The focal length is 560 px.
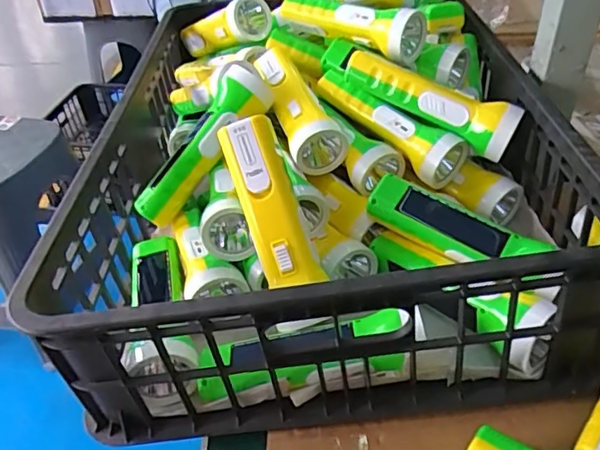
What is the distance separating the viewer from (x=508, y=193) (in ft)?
1.650

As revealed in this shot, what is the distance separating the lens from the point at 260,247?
43.5 centimetres

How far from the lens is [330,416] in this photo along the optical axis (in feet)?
1.310

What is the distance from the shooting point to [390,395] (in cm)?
40.2

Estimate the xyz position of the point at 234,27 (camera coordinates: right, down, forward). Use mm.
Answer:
(-78, -237, 670)

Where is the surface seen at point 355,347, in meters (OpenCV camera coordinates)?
(0.037, 0.080, 0.362)

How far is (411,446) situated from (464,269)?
146 millimetres

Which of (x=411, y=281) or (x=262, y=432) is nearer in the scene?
(x=411, y=281)

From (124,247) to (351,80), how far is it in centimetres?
26.5

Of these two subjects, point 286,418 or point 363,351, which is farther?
point 286,418

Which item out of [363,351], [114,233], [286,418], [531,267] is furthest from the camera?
[114,233]

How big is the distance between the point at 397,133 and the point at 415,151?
24 millimetres

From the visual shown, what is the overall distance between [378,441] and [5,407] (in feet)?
4.040

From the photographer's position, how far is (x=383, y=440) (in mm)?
388

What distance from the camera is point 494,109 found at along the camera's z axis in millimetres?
481

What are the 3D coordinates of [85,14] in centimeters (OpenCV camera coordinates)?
(-77.0, -76.1, 204.1)

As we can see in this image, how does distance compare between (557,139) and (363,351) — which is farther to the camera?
(557,139)

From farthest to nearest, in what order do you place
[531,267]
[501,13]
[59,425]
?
1. [59,425]
2. [501,13]
3. [531,267]

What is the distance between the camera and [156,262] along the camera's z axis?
555 mm

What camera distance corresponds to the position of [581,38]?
1.592ft

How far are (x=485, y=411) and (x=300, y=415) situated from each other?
0.132 m

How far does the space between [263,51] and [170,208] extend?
0.685ft

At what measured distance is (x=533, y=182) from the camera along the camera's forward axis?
0.499m
